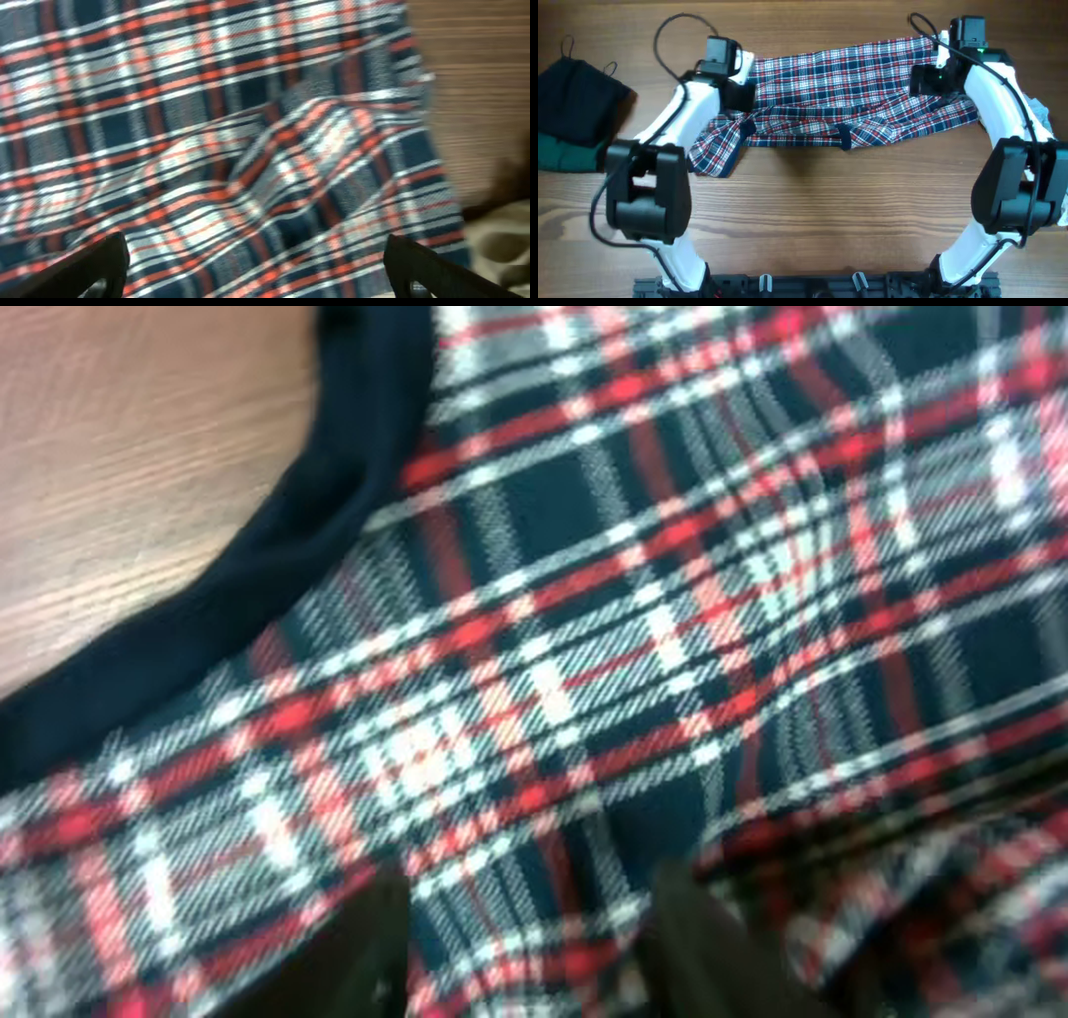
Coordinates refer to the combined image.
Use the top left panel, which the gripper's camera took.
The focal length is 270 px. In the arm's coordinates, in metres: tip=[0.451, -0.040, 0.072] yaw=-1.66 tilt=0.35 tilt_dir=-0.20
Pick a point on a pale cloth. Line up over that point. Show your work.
Pale cloth: at (497, 240)
Where the gripper would land: (257, 192)
Gap right in the image: about 0.148 m
Gap up in the image: about -0.027 m
Image right, in the arm's axes = (cos(yaw), sin(yaw)) = (cos(-1.66), sin(-1.66)) = (-0.089, -0.996)
Image up, in the arm's axes = (-sin(yaw), cos(yaw)) = (0.996, -0.089)
Move = gap right * image right + gap up * image up = 0.148 * (-0.089, -0.996) + (-0.027) * (0.996, -0.089) = (-0.040, -0.145) m
Goal = tip + move = (0.451, -0.040) + (-0.040, -0.145) = (0.411, -0.185) m
Length of the move = sqrt((-0.040)^2 + (-0.145)^2) = 0.150 m
Lined up already (within 0.02 m)? 0.150 >= 0.02, so no
